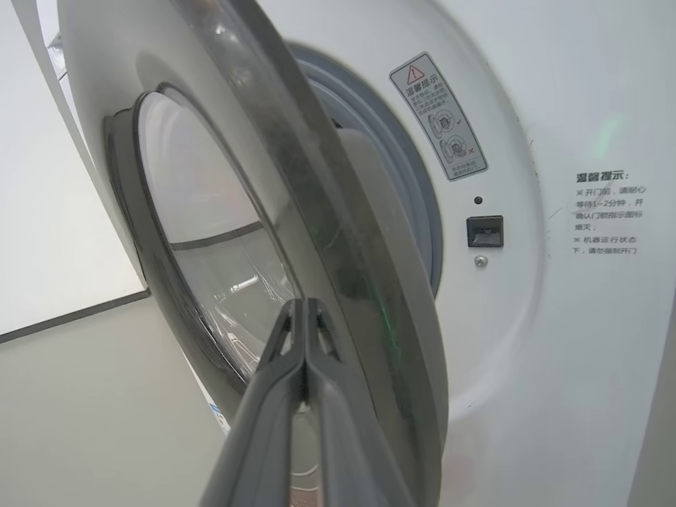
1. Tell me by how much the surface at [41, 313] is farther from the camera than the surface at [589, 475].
About 743 mm.
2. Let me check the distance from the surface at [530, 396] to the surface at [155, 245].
They're about 406 mm apart.
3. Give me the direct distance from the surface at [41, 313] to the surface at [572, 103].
1388 mm
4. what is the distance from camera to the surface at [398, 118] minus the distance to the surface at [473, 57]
It's 40 mm farther away.
